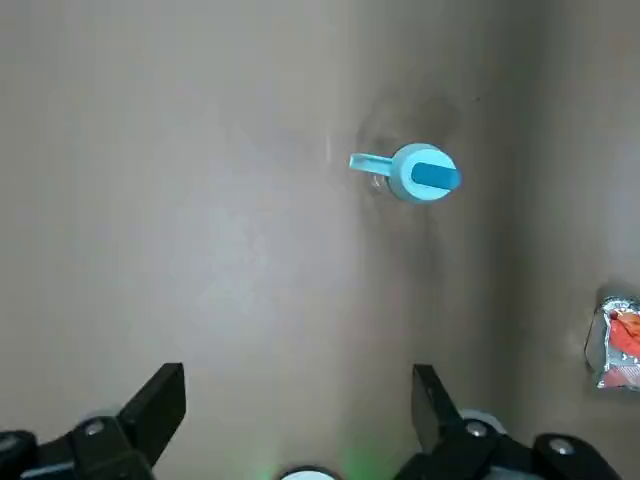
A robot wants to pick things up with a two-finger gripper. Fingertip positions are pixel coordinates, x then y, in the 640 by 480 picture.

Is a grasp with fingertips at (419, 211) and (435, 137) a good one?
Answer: Yes

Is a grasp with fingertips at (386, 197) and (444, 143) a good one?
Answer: Yes

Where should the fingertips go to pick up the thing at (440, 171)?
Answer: [[403, 137], [415, 210]]

